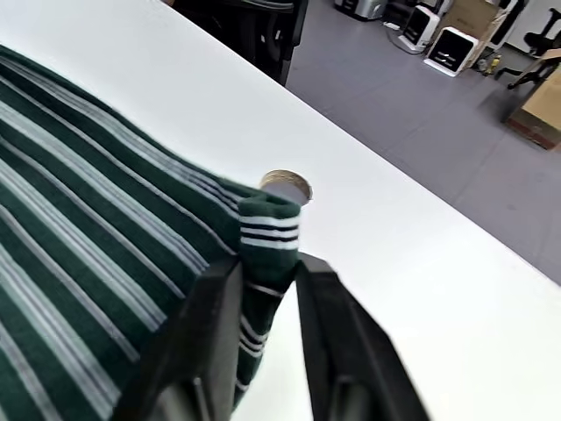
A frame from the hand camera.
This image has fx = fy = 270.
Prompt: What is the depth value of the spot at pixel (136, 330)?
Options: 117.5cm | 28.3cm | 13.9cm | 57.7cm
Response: 13.9cm

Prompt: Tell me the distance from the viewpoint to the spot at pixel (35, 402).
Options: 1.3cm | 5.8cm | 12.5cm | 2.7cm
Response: 12.5cm

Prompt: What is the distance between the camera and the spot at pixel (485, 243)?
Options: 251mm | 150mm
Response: 251mm

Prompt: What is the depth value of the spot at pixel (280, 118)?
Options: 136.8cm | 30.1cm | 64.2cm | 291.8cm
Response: 30.1cm

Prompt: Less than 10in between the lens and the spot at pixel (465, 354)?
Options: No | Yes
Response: Yes

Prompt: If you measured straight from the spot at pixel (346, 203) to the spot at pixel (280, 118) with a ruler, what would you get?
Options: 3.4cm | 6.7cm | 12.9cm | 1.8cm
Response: 12.9cm

